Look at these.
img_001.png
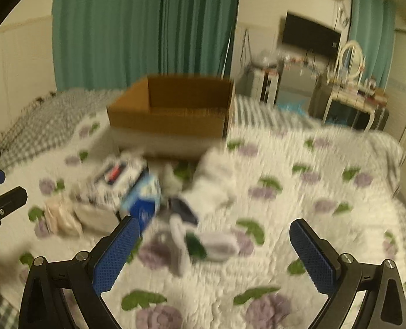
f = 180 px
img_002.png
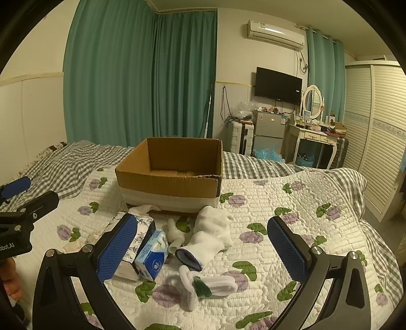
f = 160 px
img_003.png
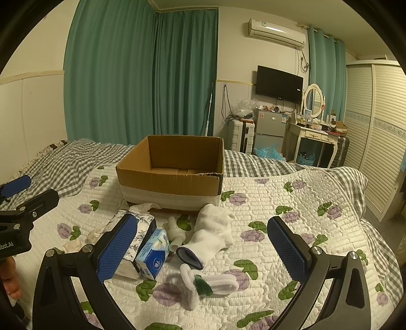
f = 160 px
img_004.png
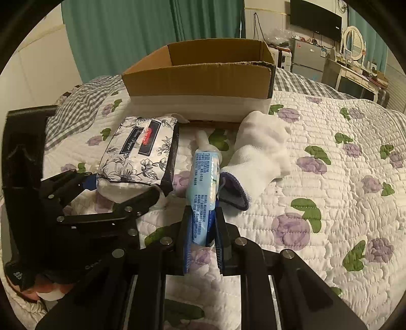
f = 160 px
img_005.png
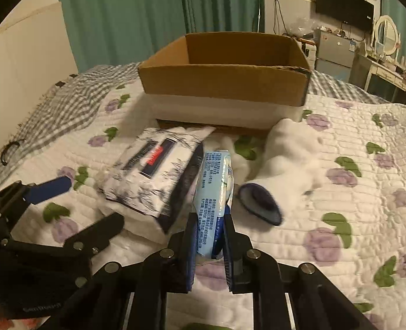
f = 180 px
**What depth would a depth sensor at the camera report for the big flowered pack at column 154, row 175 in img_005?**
14.7cm.

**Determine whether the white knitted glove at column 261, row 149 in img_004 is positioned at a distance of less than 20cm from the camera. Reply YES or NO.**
YES.

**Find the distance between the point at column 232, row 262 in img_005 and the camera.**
7.1cm.

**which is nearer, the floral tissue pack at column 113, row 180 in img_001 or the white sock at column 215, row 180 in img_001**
The floral tissue pack.

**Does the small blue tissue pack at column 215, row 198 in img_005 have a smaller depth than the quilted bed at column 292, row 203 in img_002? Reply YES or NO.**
YES.

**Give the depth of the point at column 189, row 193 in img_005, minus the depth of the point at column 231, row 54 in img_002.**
-150.1cm.

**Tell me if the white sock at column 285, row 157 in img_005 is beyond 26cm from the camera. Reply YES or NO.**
NO.

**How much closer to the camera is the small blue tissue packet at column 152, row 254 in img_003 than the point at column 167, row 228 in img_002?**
11.2cm.

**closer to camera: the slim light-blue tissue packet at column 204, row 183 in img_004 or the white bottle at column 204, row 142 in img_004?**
The slim light-blue tissue packet.

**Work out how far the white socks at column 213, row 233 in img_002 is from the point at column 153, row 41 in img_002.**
243.6cm.

